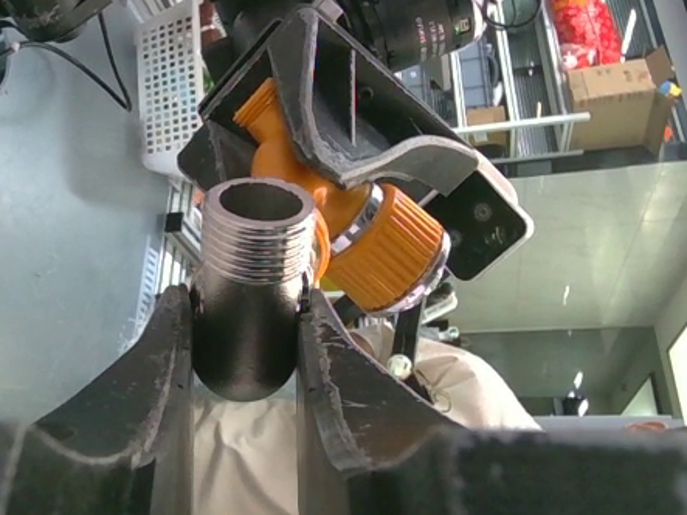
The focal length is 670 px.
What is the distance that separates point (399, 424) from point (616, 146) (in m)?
4.75

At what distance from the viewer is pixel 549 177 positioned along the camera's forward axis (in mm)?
4430

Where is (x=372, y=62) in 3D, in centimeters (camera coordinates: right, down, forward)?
(1.0, -7.3, 24.8)

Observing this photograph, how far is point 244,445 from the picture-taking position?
3.446ft

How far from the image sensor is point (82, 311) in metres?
0.69

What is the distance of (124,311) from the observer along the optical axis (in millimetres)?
778

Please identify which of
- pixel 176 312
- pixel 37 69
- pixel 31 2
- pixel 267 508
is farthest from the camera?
pixel 267 508

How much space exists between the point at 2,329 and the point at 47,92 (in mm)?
251

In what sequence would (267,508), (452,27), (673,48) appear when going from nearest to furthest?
(452,27) < (267,508) < (673,48)

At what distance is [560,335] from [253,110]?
532.7cm

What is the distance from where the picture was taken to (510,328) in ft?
17.49

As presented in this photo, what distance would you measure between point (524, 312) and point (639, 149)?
4.560 ft

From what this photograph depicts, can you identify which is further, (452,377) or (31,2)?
(452,377)

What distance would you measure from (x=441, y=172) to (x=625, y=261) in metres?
4.89

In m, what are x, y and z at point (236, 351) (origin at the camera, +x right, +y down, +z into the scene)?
(-0.020, 0.017, 0.119)

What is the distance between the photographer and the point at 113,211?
0.77m

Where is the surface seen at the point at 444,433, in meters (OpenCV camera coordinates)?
(0.006, 0.011, 0.042)

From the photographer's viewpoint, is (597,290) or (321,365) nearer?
(321,365)

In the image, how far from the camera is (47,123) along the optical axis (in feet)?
2.12

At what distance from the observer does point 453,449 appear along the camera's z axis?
0.135ft

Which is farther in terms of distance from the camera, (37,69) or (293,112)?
(37,69)

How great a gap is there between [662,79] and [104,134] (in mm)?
4113

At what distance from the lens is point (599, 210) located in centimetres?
456.3
